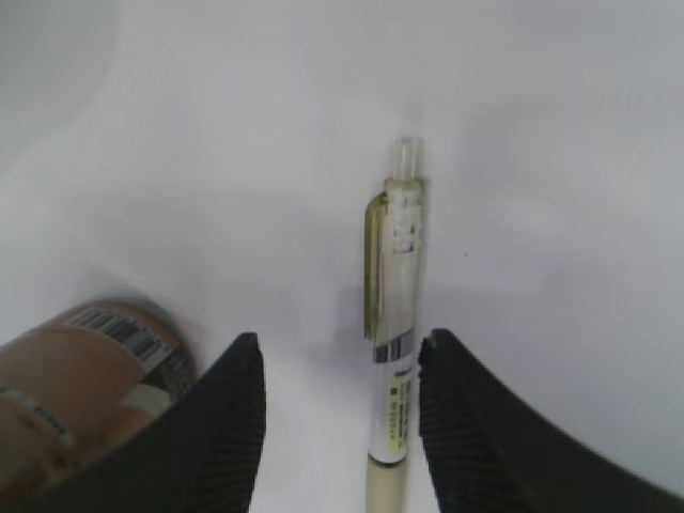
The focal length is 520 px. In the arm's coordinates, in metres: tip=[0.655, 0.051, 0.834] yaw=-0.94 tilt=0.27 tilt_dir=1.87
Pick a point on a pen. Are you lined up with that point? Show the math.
Pen: pixel (394, 310)
Where the gripper would land: (363, 292)
Offset right in the image ≈ 0.008 m
Offset up in the image ≈ -0.004 m
Image right, in the arm's axes = (cos(yaw), sin(yaw)) = (cos(-0.94), sin(-0.94)) = (0.590, -0.808)
Image up, in the arm's axes = (-sin(yaw), cos(yaw)) = (0.808, 0.590)
Move = offset right * image right + offset up * image up = 0.008 * (0.590, -0.808) + (-0.004) * (0.808, 0.590) = (0.001, -0.009) m
New position = tip + move = (0.655, 0.051) + (0.001, -0.009) = (0.656, 0.042) m
Distance to move = sqrt(0.001^2 + (-0.009)^2) = 0.009 m
Lined up (within 0.02 m)? 0.009 < 0.02, so yes
